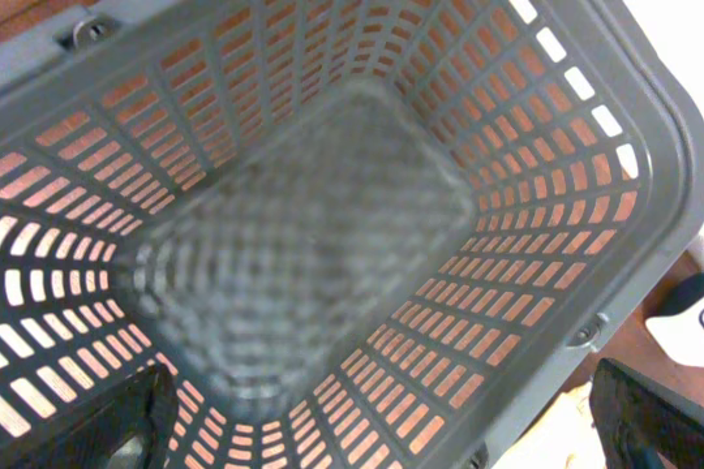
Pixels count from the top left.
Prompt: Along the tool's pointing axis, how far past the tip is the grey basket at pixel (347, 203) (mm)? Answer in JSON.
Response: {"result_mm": 367}

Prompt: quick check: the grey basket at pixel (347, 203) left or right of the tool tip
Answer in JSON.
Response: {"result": "left"}

